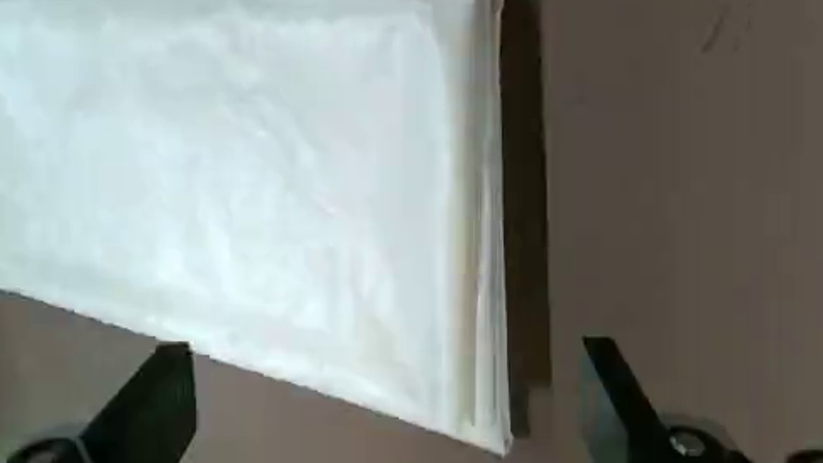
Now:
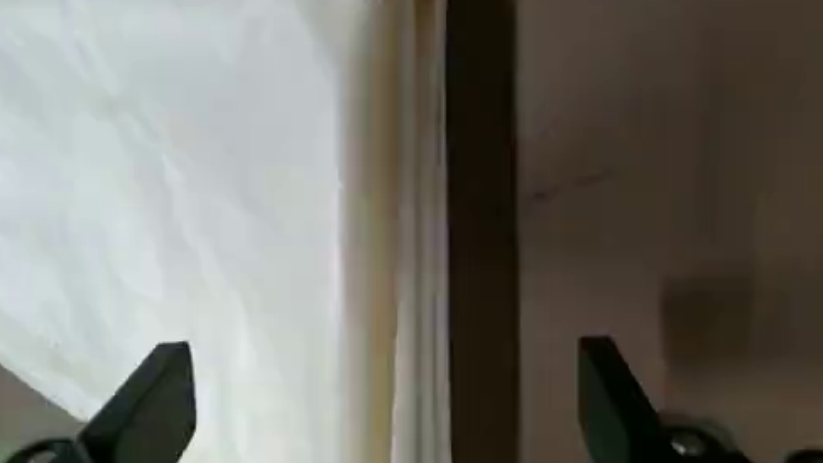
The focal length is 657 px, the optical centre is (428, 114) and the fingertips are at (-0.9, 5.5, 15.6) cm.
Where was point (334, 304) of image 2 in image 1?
[440, 218]
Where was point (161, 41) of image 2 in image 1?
[302, 43]
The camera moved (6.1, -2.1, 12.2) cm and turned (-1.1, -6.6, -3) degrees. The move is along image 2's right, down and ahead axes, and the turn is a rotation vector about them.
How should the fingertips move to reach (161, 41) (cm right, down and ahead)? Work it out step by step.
Match in image 1: (302, 43)
Lens distortion: small
Without the rotation = (302, 43) rotated by (1.1, 6.6, 3) degrees = (383, 27)
Shift in x = 383 - 161 = 222 px
Pixels from centre = 383 - 428 = -45 px
Depth = (focal length · move right - pixels from centre · move ahead) / shift = (657 · 6.1 - (-45) · 12.2) / 222 = (4007.7 - (-549)) / 222 = 4556.7 / 222 = 20.5 cm
Right of the camera = (x - centre x) · depth / focal length = (161 - 428) · 20.5 / 657 = -8.3 cm
Down from the camera = (y - centre y) · depth / focal length = (41 - 114) · 20.5 / 657 = -2.3 cm
From the fingertips = (right, down, depth) - fingertips = (-8.3, -2.3, 20.5) - (-0.9, 5.5, 15.6) = (-7.4, -7.8, 4.9) cm
Between the fingers? no
